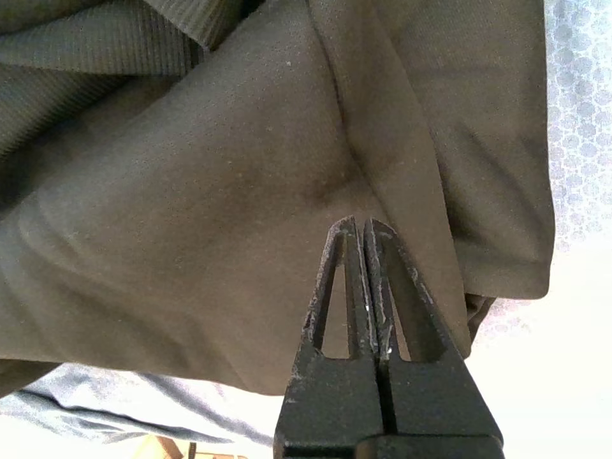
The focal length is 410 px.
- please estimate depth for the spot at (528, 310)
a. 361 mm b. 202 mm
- b.
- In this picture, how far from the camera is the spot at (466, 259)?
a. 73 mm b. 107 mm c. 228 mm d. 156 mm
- d.
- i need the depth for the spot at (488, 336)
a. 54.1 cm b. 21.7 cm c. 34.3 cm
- b.
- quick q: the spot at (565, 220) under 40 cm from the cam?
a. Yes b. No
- a.
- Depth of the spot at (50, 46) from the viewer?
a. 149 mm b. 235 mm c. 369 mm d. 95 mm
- a.
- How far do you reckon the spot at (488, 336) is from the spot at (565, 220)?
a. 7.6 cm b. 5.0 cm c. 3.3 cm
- a.
